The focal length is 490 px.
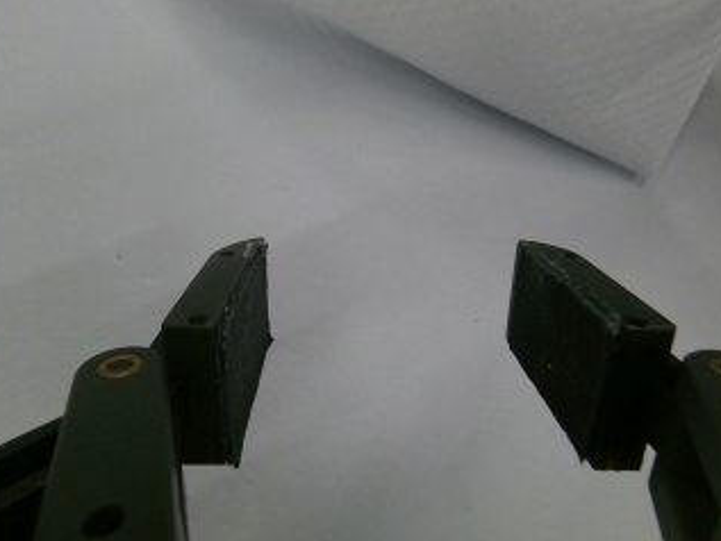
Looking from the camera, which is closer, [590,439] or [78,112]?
[590,439]

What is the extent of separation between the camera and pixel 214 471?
128 millimetres

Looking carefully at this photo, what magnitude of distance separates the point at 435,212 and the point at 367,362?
0.065 meters

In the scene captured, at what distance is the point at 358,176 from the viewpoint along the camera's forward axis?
18.1 centimetres

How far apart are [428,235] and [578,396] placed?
0.104m

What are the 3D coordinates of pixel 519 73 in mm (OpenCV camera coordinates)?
(69, -86, 216)

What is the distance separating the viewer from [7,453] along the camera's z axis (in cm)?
6.2

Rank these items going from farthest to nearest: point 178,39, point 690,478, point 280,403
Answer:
point 178,39 → point 280,403 → point 690,478

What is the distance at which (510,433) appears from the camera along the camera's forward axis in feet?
0.510

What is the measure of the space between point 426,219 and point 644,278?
0.094 meters

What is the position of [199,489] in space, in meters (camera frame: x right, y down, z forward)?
(-0.041, 0.056, 0.124)

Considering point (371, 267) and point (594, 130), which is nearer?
point (371, 267)

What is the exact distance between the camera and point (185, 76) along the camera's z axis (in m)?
0.178

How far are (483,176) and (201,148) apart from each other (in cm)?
10.9

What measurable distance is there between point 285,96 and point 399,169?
5.2 cm

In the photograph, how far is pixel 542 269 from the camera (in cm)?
9.3

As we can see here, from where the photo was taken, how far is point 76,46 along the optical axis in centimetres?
16.9

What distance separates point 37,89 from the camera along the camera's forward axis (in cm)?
15.8

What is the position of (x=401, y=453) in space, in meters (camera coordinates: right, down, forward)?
(0.012, 0.053, 0.143)

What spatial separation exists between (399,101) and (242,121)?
0.217 ft

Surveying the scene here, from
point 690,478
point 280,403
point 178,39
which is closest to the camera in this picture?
point 690,478

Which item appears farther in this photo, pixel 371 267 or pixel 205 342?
pixel 371 267

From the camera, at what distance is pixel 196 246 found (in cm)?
15.2
